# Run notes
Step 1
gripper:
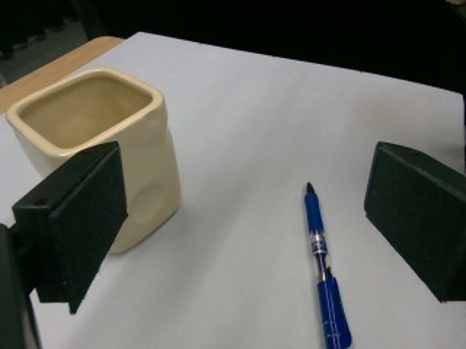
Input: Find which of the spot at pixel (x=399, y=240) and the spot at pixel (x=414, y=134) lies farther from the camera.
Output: The spot at pixel (x=414, y=134).
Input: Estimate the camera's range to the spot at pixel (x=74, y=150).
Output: Approximately 6.6 in.
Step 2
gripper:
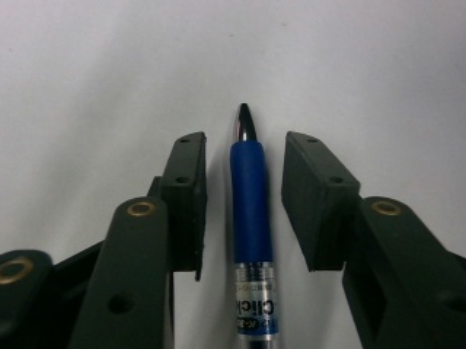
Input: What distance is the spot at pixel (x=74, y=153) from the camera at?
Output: Approximately 4.3 in.
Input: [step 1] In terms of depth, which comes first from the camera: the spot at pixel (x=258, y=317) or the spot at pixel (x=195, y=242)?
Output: The spot at pixel (x=258, y=317).
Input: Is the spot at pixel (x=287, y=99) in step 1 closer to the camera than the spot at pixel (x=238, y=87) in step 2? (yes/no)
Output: No.
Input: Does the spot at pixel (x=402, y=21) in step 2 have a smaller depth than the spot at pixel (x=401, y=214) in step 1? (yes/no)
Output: No.
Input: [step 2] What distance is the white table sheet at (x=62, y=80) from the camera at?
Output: Approximately 4.7 in.
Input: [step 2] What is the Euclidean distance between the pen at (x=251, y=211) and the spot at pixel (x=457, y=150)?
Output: Approximately 3.2 in.
